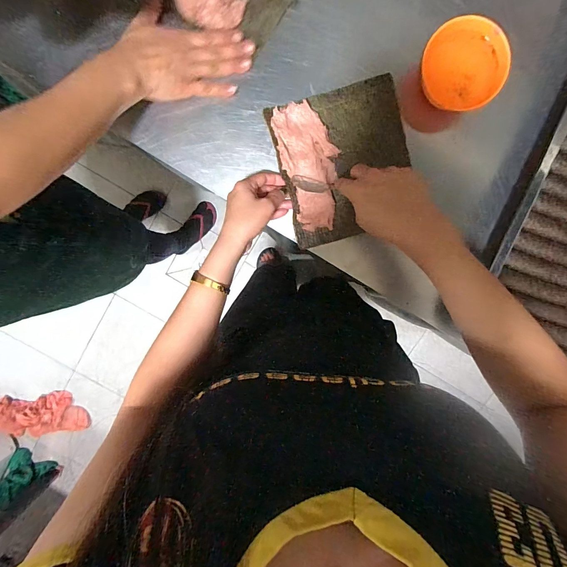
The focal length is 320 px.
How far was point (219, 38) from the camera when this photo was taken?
0.423m

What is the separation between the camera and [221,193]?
18.37 inches

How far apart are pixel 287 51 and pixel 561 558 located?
1.796 feet

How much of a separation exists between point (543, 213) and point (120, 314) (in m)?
1.406

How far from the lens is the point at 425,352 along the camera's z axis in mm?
1295

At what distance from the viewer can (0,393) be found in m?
1.387

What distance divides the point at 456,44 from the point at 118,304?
53.20 inches

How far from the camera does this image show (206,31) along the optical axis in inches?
16.49

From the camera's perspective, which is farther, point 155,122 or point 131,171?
point 131,171

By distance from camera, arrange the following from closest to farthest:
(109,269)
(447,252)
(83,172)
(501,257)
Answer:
(447,252), (501,257), (109,269), (83,172)

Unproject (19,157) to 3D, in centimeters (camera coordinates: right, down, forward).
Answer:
(-26.5, -12.6, 32.1)

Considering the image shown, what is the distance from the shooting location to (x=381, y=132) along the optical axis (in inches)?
17.80

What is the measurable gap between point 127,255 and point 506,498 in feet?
2.570

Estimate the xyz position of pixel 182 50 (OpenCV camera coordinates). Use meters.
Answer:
(-0.130, -0.298, 0.410)

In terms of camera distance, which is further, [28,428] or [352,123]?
[28,428]

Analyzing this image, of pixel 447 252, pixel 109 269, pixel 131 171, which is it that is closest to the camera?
pixel 447 252

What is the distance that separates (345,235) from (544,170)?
10.44 inches

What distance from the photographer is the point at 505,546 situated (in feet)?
0.493

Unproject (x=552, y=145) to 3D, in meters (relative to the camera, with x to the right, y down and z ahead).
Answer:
(0.346, -0.178, 0.411)

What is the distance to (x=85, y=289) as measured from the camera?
67.5 cm

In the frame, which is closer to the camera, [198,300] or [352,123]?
[198,300]

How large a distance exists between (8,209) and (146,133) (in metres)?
0.205

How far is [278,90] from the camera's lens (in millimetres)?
446
